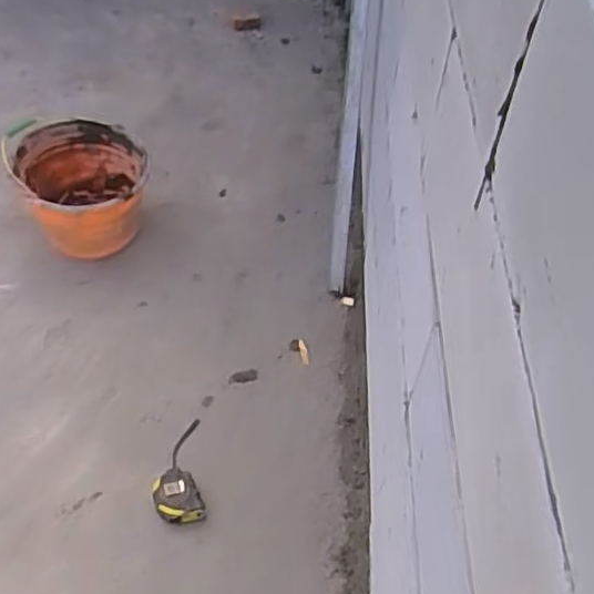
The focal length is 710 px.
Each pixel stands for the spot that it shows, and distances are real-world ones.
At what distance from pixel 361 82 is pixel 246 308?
0.527m

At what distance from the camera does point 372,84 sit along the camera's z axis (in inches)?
53.91

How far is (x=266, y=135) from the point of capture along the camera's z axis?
181.5cm

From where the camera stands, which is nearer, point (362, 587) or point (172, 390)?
point (362, 587)

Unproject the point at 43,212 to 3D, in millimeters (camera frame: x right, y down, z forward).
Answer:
(-516, -174, 1471)

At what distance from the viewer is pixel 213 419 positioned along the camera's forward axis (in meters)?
1.357

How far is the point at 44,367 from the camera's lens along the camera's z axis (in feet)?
4.650

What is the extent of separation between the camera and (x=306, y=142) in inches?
70.94

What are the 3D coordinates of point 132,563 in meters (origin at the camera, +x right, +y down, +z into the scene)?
(-0.270, 0.438, 1.204)

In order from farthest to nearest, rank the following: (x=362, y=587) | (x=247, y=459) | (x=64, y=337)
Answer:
(x=64, y=337), (x=247, y=459), (x=362, y=587)

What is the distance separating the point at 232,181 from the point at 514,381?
114.8cm

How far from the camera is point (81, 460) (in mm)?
1305

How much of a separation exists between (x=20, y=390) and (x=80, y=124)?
577 mm

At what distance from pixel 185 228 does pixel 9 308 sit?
416 millimetres

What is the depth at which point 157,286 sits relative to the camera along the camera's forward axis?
5.121 ft

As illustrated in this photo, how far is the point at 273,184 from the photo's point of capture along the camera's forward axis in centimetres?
173.4

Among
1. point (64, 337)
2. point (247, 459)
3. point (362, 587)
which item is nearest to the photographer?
point (362, 587)

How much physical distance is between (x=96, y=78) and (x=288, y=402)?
3.576 feet

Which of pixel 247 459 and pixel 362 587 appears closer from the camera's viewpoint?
pixel 362 587

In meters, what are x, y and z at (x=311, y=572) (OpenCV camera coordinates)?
(0.026, 0.457, 1.204)

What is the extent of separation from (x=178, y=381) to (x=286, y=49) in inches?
43.09

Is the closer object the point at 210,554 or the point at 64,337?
the point at 210,554

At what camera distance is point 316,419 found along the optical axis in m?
1.368
